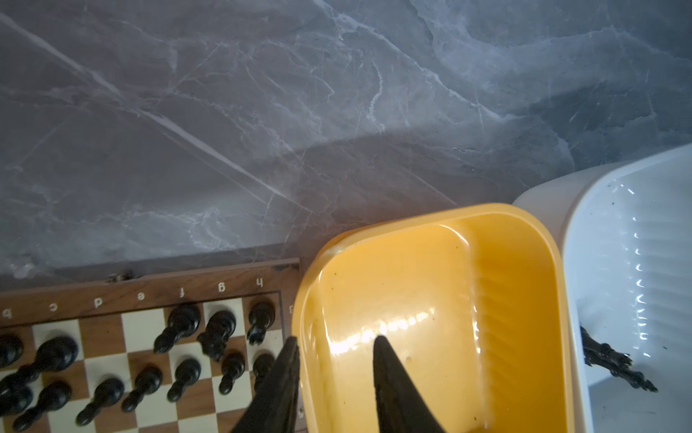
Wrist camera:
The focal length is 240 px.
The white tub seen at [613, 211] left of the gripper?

No

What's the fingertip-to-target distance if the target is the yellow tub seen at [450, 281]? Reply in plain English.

Distance from the claw tips to the yellow tub seen at [450, 281] is estimated at 5.8 inches.

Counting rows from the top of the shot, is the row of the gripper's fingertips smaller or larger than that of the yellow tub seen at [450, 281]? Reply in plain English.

The row number is larger for the gripper's fingertips.

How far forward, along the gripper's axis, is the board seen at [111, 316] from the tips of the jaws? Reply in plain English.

Only counting the approach direction, the board seen at [111, 316] is forward of the fingertip plane by 2.1 inches.

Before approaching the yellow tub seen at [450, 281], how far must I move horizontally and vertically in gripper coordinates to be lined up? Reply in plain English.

To line the gripper up with the yellow tub seen at [450, 281] in its own frame, it should move 3.8 inches to the right and 2.1 inches down.

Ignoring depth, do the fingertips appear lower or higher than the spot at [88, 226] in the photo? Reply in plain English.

In the photo, the fingertips appear lower than the spot at [88, 226].

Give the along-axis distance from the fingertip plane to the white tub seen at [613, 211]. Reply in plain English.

The forward offset of the white tub seen at [613, 211] from the gripper's fingertips along the gripper's pointing direction is 5.3 inches.

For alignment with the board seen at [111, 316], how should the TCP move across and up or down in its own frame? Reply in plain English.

To line the gripper up with the board seen at [111, 316] in its own frame, it should move 5.8 inches to the left and 1.6 inches down.

